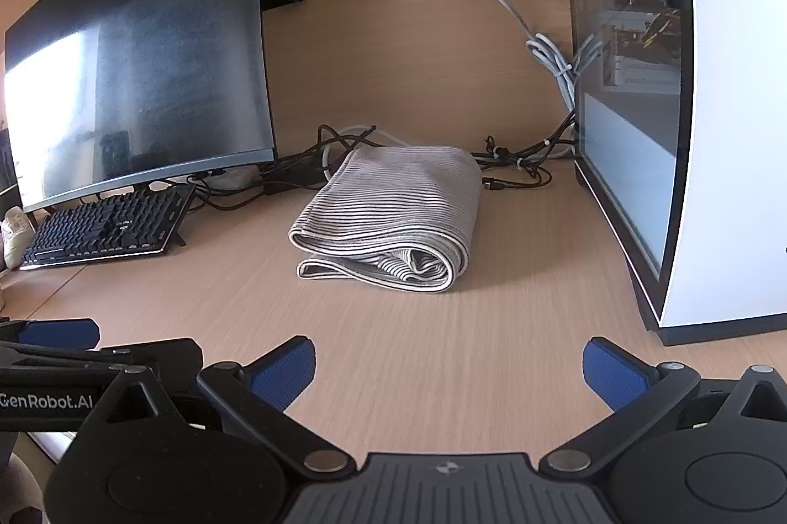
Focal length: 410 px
Looking at the picture, what's the actual width of the striped garment?
=> 0.153 m
If I'm looking through this camera, how far away is the monitor near (136, 77)?
=> 0.413 m
distance camera the striped garment
=> 0.346 m
i need the depth for the keyboard
=> 0.459 m
